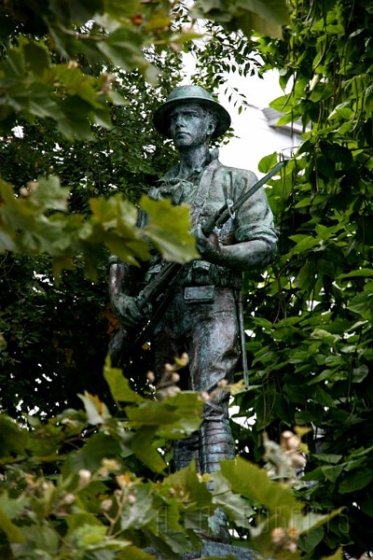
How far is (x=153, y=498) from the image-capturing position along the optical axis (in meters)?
6.75

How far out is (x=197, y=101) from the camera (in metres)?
11.4

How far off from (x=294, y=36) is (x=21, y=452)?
926cm

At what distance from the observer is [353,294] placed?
15983 millimetres

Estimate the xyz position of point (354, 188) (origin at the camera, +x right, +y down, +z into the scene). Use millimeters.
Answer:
(1121, -612, 15100)

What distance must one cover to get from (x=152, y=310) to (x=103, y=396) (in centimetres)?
546

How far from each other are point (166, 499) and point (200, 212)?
427 centimetres

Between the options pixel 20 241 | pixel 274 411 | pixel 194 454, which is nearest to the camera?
pixel 20 241

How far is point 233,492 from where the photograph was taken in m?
7.05

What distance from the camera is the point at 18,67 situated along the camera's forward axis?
22.0 ft

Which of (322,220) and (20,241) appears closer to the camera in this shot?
(20,241)

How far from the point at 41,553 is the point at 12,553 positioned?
182mm

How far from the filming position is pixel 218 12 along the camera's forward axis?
6831mm

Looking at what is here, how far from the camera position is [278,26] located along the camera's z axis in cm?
691

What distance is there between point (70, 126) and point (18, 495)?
1.12 meters

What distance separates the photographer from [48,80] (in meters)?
6.86

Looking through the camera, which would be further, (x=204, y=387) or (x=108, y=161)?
(x=108, y=161)

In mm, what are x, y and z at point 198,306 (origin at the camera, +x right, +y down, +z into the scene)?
(56, 128, 10903)

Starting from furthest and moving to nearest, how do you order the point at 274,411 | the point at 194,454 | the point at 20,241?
the point at 274,411
the point at 194,454
the point at 20,241

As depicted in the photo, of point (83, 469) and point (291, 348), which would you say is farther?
point (291, 348)

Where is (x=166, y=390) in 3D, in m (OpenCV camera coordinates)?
(-0.06, 0.32, 6.51)

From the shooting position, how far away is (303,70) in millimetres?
16108

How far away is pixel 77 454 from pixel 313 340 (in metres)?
8.50
